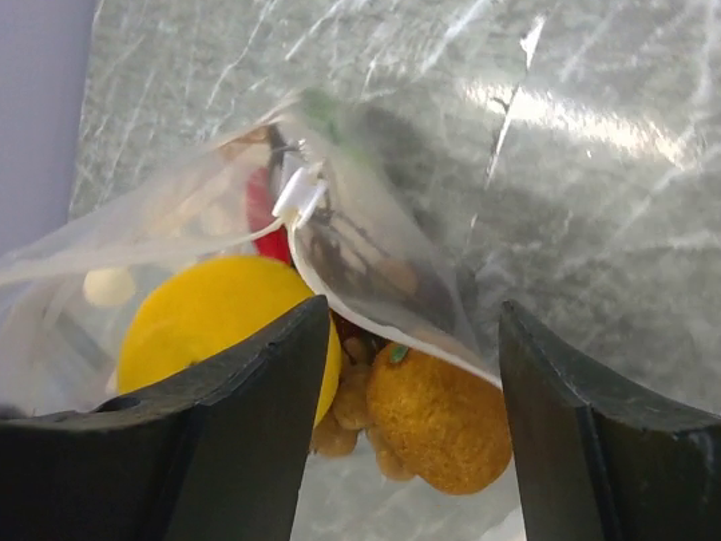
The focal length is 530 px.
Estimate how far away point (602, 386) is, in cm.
8.4
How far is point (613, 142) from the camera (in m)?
0.27
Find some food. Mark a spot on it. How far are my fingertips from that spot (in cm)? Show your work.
Where the fingertips would meet: pixel (409, 310), depth ≈ 14.9 cm
Food: pixel (438, 414), depth ≈ 18.4 cm
Forward = object depth − fingertip depth = 18.4 − 14.9 = 3.5 cm
Right of the fingertips ≈ 0.9 cm
Down from the fingertips ≈ 4.1 cm
Distance = √(forward² + right² + down²) = √(3.5² + 0.9² + 4.1²) = 5.5 cm
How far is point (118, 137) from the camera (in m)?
0.54
